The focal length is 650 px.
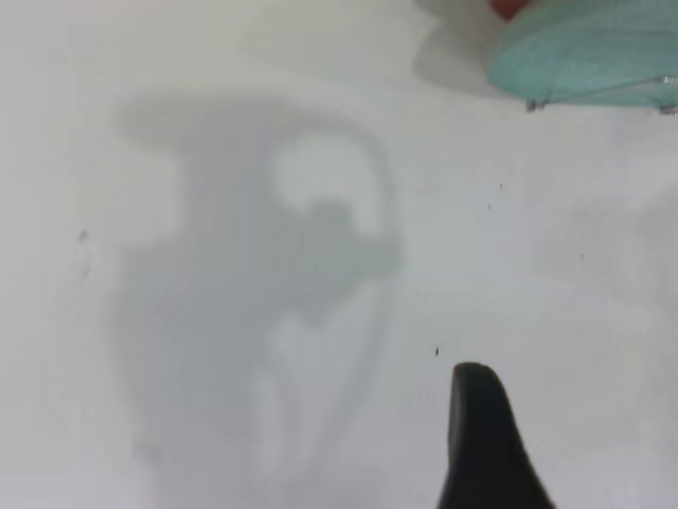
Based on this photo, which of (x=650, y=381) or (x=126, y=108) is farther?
(x=650, y=381)

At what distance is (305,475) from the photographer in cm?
40.8

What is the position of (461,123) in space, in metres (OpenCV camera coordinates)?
(0.068, -0.082, 0.386)

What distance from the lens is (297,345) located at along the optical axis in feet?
1.297

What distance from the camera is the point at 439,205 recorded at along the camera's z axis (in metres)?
0.392

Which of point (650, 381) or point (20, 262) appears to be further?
point (650, 381)

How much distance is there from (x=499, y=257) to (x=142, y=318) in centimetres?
21.8

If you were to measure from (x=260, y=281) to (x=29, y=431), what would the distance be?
6.37 inches

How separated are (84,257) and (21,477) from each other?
14.0cm

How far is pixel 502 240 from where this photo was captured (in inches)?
15.70

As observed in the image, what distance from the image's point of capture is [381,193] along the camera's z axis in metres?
0.387

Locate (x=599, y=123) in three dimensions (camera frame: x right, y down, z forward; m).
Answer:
(0.153, -0.084, 0.395)

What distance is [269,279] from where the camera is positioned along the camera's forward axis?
1.272ft

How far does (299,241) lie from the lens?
0.386 m

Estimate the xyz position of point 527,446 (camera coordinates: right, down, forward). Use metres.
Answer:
(0.116, 0.119, 0.420)

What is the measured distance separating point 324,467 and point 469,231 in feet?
0.566

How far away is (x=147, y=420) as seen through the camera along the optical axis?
0.393 metres

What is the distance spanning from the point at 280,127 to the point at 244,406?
0.169 metres

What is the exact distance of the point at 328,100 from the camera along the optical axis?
376mm

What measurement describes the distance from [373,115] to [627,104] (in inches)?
6.05

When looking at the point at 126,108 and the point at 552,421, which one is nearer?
the point at 126,108
